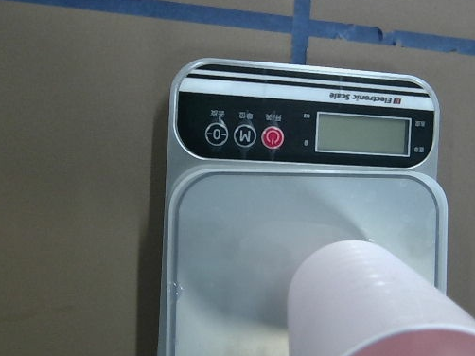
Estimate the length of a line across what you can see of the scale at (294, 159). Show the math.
Physical size: about 14.6 cm
Edges: (166, 218), (446, 231)
Size in the image = sqrt((446 - 166)^2 + (231 - 218)^2) = 280 px
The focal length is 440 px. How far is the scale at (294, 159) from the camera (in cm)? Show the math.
Distance from the camera = focal length * physical size / size in the image = 440 * 14.6 / 280 = 22.9 cm
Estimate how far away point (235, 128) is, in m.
0.225
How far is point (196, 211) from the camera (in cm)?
20.8
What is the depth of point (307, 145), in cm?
23.2
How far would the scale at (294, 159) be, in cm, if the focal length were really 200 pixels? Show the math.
Distance from the camera = focal length * physical size / size in the image = 200 * 14.6 / 280 = 10.4 cm
